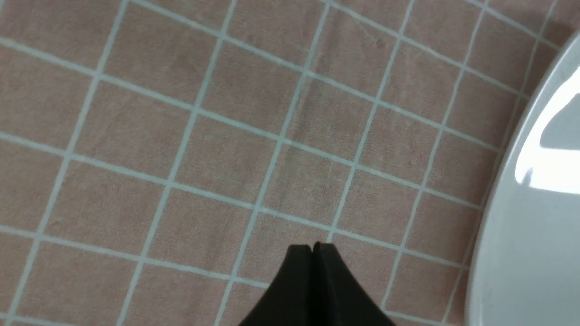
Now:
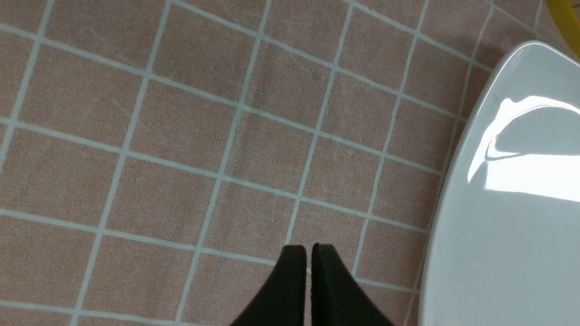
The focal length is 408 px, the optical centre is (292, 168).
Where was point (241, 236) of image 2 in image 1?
[298, 198]
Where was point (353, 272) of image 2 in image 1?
[403, 243]
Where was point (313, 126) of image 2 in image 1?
[374, 94]
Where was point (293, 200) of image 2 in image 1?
[349, 167]
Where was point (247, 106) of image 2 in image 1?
[311, 71]
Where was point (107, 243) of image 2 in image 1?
[174, 196]
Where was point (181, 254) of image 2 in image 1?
[240, 211]
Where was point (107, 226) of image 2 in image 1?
[175, 179]
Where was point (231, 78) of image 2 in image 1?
[298, 43]
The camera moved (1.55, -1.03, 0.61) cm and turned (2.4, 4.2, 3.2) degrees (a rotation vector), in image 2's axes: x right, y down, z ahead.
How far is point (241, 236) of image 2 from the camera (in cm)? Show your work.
Same point in image 1: (298, 198)
Lens distortion: small
Without the rotation = (298, 198) rotated by (-2.4, -4.2, -3.2) degrees = (270, 216)
Parallax in x = 270 - 241 = 29 px
Pixels from centre = 270 - 292 = -22 px
Depth = (focal length * move right - pixels from centre * move ahead) / parallax = (408 * 1.55 - (-22) * 0.61) / 29 = (632.4 - (-13.42)) / 29 = 645.82 / 29 = 22.3 cm
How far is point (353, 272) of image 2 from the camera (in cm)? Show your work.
Same point in image 1: (403, 243)
Lens distortion: small
Without the rotation = (403, 243) rotated by (-2.4, -4.2, -3.2) degrees = (377, 254)
Parallax in x = 377 - 353 = 24 px
Pixels from centre = 377 - 292 = 85 px
Depth = (focal length * move right - pixels from centre * move ahead) / parallax = (408 * 1.55 - 85 * 0.61) / 24 = (632.4 - 51.85) / 24 = 580.55 / 24 = 24.2 cm
